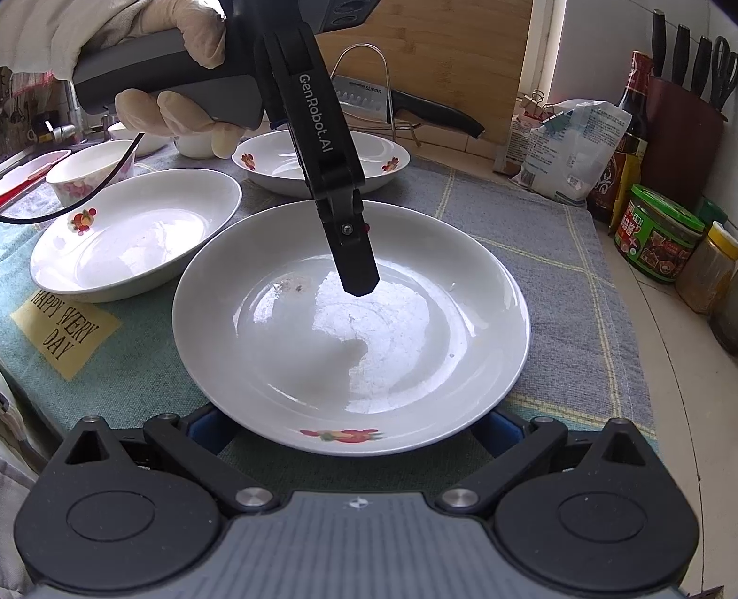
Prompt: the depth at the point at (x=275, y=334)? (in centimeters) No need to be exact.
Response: About 16 cm.

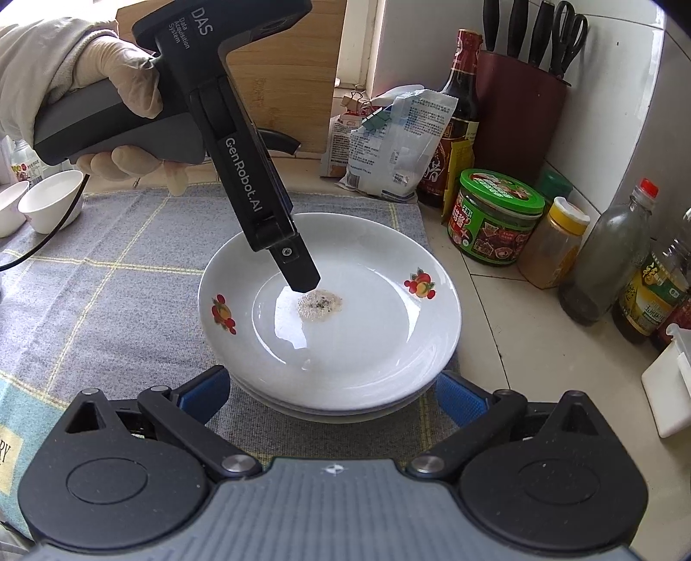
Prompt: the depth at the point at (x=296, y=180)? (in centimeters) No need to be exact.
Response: About 42 cm.

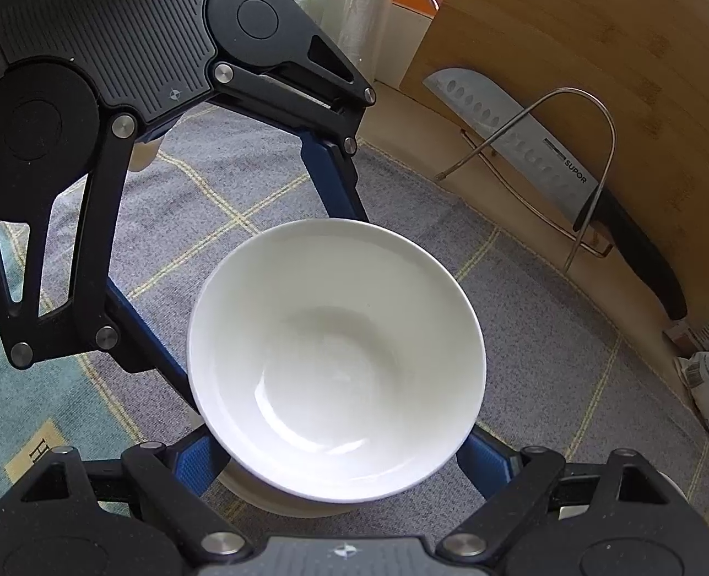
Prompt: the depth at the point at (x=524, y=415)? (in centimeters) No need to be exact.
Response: About 25 cm.

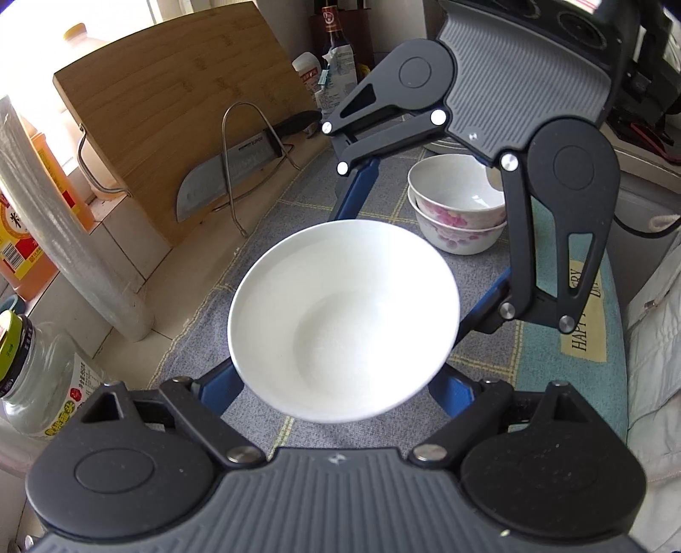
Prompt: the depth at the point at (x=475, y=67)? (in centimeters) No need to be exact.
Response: About 11 cm.

